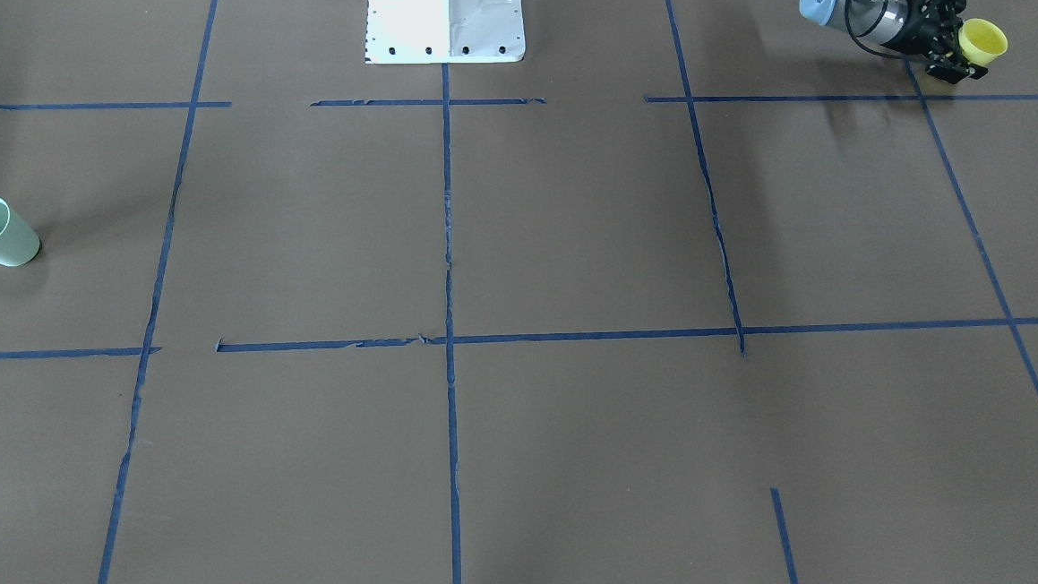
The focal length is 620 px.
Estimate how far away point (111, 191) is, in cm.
90.9
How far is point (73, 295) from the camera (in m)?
0.838
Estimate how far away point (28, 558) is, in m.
0.709
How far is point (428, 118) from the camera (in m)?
0.980
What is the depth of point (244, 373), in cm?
80.6
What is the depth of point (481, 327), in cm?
84.1
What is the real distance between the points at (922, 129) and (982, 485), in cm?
56.1
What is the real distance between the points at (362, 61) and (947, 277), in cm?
95.8
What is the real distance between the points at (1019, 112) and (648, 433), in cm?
87.6
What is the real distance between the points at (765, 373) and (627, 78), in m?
0.517
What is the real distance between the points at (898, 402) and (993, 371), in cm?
15.2
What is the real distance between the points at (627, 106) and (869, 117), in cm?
40.1
